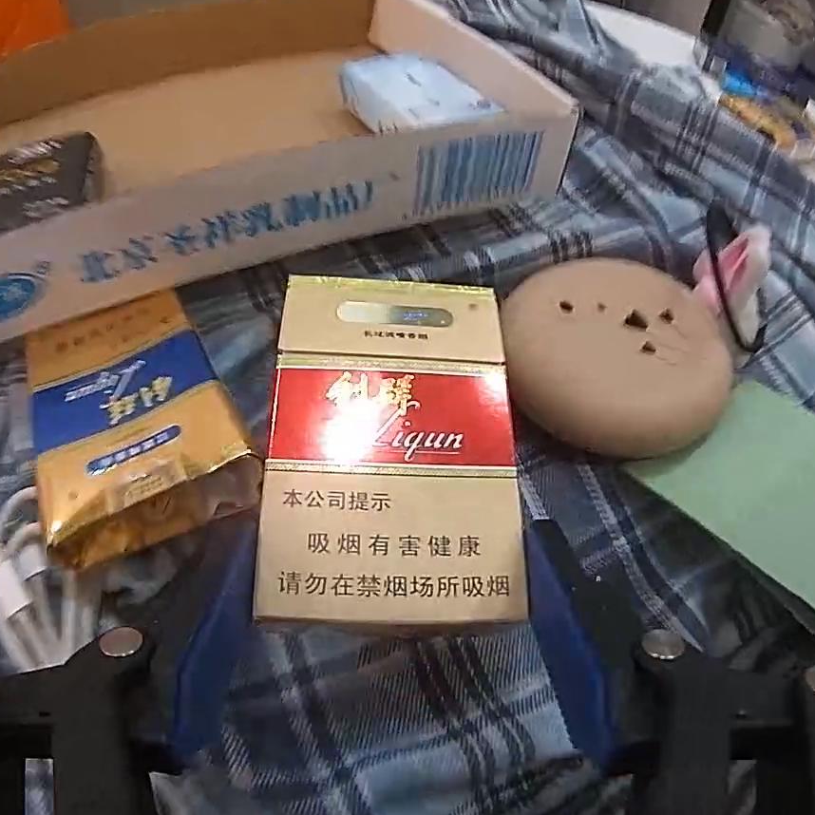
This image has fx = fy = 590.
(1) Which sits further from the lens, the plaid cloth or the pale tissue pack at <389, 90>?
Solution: The pale tissue pack is farther.
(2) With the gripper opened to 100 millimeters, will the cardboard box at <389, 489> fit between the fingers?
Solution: yep
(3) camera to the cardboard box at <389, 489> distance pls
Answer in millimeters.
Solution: I'd say 122 millimeters.
